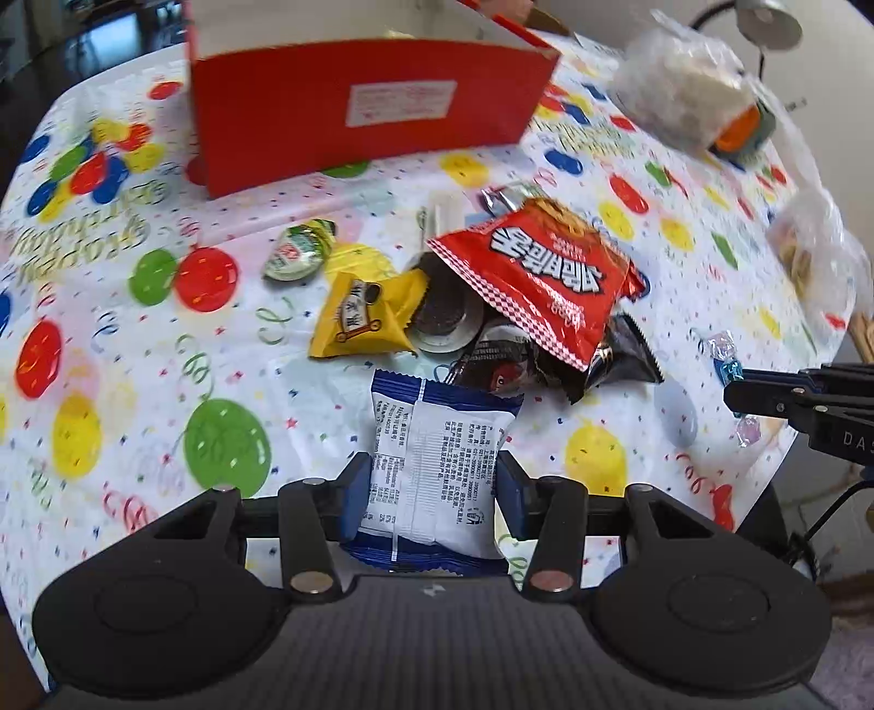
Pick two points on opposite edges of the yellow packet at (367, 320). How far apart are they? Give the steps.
Real size ≈ 3.7 cm
Opposite edges: (367, 282), (367, 353)
Apparent size = 353 - 282 = 71 px
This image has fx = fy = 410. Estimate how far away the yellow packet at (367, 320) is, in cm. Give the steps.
Depth = focal length × real size / apparent size = 410 × 3.7 / 71 = 21.4 cm
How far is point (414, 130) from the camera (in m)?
0.28
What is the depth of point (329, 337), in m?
0.21
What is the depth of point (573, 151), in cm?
37.0
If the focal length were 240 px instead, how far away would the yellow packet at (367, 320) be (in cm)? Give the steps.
Depth = focal length × real size / apparent size = 240 × 3.7 / 71 = 12.5 cm
